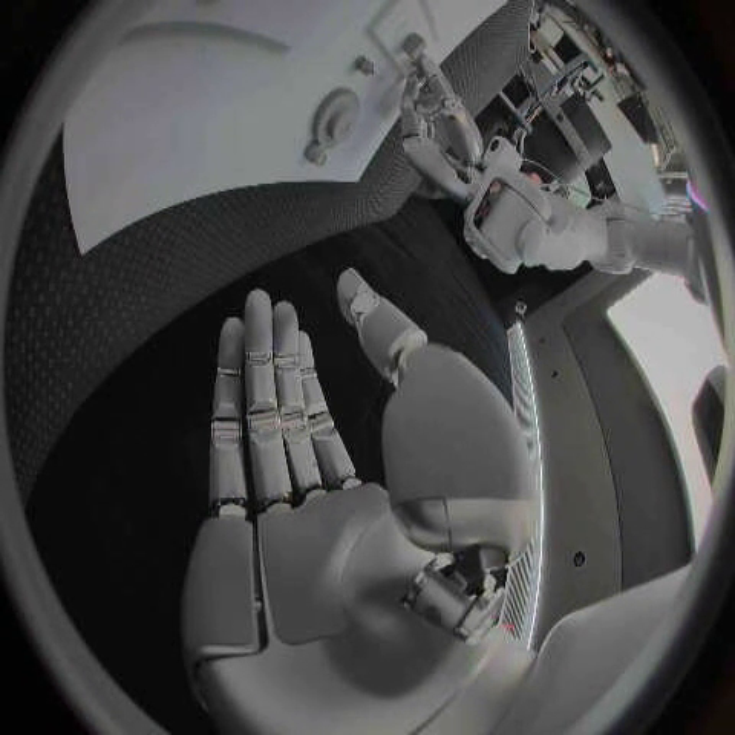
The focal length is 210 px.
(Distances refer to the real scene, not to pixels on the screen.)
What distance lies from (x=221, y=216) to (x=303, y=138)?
108mm

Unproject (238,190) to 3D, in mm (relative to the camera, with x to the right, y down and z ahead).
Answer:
(-124, -142, 157)

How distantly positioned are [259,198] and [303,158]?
6.3 cm

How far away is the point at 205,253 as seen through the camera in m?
0.178

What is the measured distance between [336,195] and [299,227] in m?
0.084

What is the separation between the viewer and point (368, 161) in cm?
29.6

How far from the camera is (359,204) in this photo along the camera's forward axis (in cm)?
42.4

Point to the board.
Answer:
(199, 124)

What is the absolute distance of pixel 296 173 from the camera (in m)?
0.199

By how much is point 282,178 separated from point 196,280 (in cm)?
13.9

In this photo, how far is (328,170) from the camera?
0.789 ft

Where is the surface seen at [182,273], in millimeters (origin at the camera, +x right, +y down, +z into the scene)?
(-192, -80, 164)

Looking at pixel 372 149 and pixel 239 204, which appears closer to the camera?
pixel 239 204

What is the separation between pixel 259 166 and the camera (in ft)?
0.489

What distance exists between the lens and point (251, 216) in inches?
7.97

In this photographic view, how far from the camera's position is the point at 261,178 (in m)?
0.163

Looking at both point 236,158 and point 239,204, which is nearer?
point 236,158

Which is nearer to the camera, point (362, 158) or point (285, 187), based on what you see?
point (285, 187)
